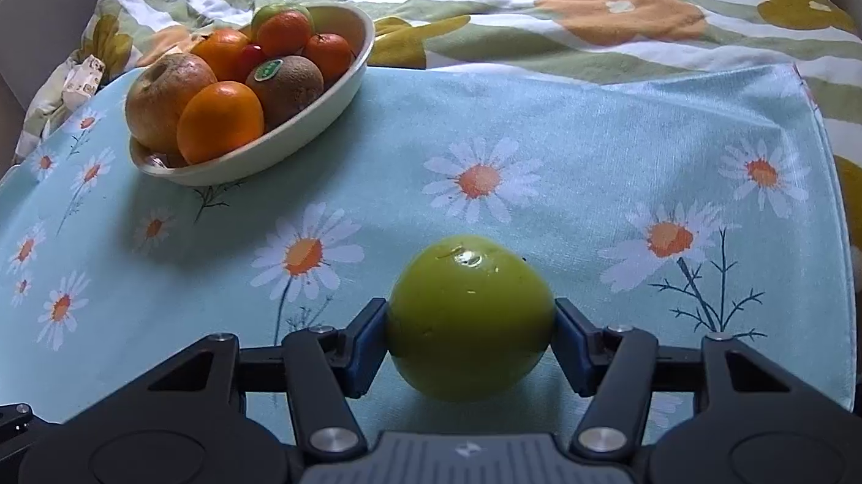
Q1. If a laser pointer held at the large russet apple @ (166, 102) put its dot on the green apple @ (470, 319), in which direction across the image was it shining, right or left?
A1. right

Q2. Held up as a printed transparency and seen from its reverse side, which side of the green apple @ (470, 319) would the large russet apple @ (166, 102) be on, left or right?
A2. right

